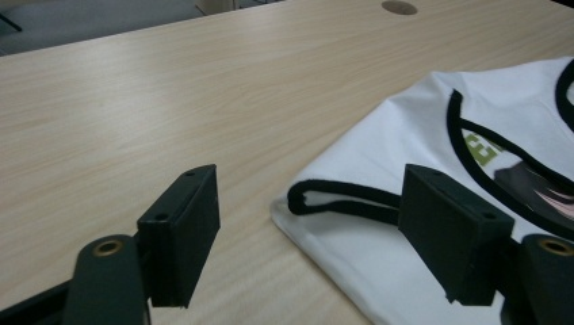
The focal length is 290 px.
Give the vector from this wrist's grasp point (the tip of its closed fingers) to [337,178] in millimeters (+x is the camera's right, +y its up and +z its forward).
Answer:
(24, -3, 80)

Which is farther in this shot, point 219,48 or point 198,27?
point 198,27

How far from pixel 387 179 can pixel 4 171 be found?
0.25 metres

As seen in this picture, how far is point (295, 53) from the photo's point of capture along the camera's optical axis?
0.997 feet

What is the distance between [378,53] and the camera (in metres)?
0.32

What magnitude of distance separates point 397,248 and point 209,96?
0.18 m

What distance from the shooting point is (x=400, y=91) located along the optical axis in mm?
272

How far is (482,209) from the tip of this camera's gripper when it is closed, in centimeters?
5.7

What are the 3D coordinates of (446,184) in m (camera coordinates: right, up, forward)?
(0.046, -0.006, 0.085)

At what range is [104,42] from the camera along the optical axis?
29.6cm

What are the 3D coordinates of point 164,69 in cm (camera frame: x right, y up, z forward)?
(-11.3, 8.6, 27.0)

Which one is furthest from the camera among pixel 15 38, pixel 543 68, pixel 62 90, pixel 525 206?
pixel 15 38

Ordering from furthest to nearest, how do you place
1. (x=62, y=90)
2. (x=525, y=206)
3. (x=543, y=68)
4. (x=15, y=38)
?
(x=15, y=38) > (x=543, y=68) > (x=62, y=90) > (x=525, y=206)

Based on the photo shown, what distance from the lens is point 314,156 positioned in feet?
0.70

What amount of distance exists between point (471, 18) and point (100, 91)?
0.46m

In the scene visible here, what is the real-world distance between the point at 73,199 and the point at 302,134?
15.5 cm

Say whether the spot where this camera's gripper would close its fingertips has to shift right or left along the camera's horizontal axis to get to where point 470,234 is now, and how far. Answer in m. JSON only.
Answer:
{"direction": "right", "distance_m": 0.034}

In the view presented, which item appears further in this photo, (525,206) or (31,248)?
(525,206)

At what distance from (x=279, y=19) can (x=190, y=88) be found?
165mm

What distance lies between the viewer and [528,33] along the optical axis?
1.237ft

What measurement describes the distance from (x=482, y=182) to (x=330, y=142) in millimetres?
107

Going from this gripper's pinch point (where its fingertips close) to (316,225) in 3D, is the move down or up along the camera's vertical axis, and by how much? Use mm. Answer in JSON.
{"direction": "down", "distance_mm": 29}

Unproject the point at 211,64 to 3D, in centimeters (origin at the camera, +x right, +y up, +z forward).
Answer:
(-7.2, 9.4, 28.0)

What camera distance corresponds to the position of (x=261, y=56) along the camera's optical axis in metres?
0.30

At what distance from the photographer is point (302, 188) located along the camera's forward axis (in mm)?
161

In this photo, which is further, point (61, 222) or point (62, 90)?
point (62, 90)

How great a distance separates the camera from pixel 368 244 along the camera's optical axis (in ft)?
0.54
